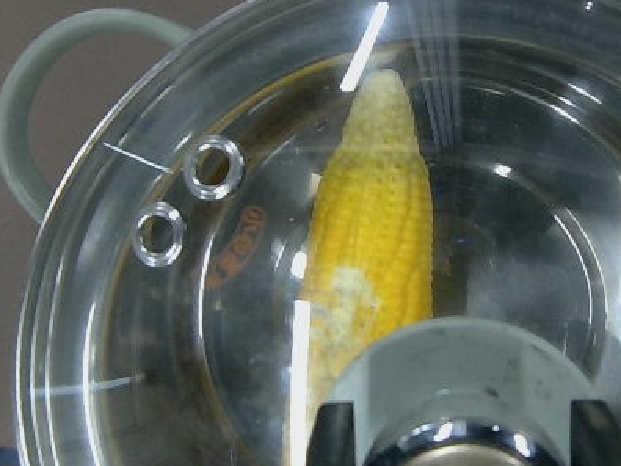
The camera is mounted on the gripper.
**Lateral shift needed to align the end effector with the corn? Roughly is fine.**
Left: 25 millimetres.

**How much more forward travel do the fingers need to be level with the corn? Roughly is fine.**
80 millimetres.

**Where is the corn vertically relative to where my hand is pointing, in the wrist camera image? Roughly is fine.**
Up: 17 millimetres.

